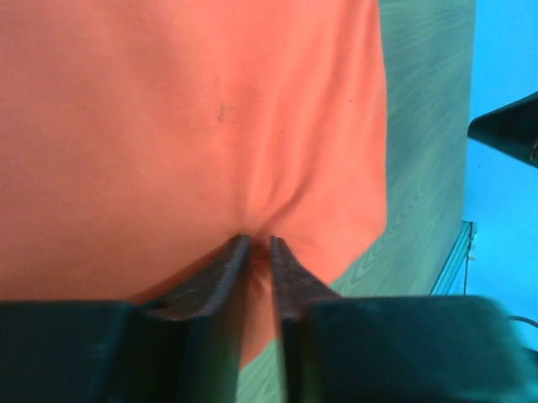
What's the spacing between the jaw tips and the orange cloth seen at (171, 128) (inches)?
2.6
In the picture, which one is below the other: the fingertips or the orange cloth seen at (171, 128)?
the fingertips
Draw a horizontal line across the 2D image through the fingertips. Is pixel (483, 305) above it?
no
